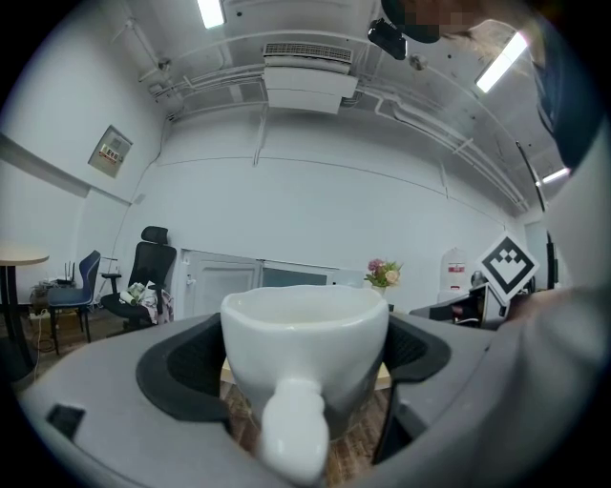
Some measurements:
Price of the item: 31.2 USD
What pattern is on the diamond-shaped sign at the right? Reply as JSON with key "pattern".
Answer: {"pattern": "black and white checkered squares"}
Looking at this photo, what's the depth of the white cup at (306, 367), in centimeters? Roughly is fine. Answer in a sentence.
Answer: Relative to the camera, the white cup at (306, 367) sits at a depth of 5 cm.
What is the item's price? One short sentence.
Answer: The item's price is 31.2 USD.
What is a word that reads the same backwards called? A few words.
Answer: It's called a palindrome.
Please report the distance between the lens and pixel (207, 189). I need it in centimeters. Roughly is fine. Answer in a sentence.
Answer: In this image, the depth of pixel (207, 189) is roughly 144 cm.
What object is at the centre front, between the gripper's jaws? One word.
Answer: Cup
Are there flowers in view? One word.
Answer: Yes
